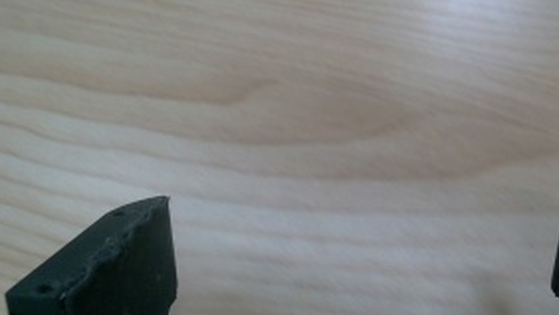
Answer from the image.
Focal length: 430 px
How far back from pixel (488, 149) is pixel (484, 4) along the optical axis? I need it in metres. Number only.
0.031

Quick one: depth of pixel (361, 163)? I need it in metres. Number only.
0.131

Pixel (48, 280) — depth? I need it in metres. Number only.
0.063

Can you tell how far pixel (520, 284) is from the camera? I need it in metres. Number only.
0.107

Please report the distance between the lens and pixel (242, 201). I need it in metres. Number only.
0.130

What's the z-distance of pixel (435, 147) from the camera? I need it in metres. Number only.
0.131

